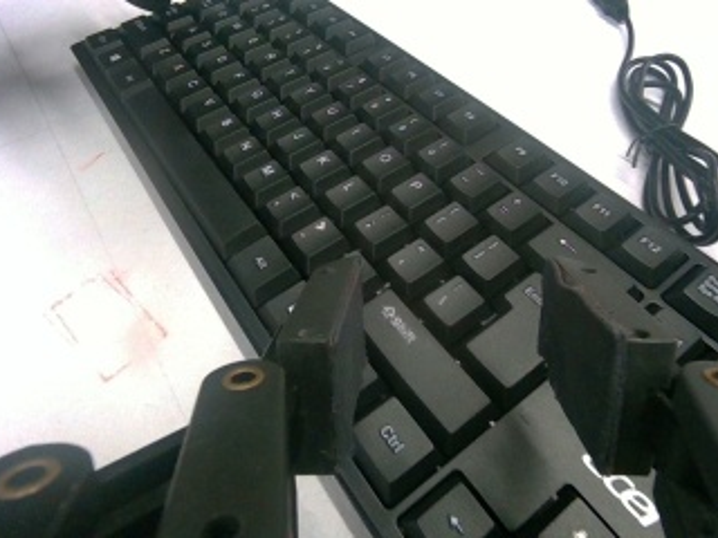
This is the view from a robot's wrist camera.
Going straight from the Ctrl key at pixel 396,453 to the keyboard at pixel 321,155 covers 11 cm.
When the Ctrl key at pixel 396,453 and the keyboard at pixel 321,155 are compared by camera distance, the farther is the keyboard.
